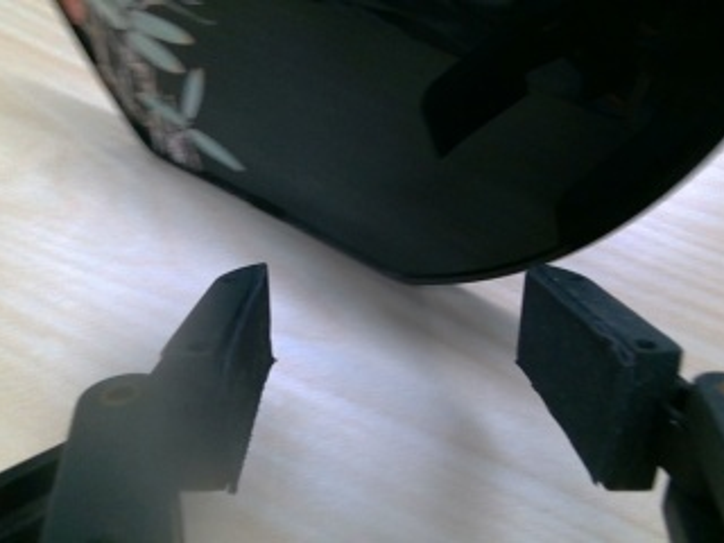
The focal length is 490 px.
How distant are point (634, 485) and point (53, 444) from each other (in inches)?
4.85

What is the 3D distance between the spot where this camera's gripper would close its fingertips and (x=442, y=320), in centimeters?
3.4

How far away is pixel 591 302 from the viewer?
0.272 ft

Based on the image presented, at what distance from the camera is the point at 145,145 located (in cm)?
17.0

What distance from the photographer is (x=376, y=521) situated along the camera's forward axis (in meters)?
0.112

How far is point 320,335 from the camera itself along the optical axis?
0.136 meters

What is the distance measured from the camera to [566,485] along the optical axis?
0.390 ft

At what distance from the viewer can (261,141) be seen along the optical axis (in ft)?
0.432

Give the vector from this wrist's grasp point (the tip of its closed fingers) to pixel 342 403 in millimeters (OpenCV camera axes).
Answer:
(-12, 28, 14)

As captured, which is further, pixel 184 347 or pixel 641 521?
pixel 641 521

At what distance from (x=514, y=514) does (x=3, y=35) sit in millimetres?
257

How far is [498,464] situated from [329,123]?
9.2 centimetres

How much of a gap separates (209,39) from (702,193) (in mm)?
170

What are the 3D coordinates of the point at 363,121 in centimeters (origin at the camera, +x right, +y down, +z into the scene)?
(0.0, -3.3, 10.7)

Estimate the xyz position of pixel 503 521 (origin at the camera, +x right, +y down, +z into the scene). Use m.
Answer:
(0.033, 0.058, 0.114)

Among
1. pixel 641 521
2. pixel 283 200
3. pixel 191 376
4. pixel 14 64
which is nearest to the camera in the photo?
pixel 191 376

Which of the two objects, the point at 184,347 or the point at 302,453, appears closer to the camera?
the point at 184,347

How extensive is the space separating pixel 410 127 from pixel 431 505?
85 mm

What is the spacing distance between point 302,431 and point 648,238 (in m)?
0.126

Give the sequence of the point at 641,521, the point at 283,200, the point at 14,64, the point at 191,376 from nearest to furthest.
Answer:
the point at 191,376, the point at 641,521, the point at 283,200, the point at 14,64

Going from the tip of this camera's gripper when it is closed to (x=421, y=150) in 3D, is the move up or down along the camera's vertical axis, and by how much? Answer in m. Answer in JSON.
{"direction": "up", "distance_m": 0.032}

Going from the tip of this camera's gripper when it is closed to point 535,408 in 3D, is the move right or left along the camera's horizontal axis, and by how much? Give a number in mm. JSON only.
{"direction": "right", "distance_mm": 38}

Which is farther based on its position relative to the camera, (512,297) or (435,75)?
(512,297)

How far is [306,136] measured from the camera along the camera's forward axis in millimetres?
121

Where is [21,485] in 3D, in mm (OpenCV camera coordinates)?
(-41, 26, 58)

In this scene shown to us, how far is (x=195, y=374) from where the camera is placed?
2.67 inches

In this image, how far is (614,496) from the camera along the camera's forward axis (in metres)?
0.118
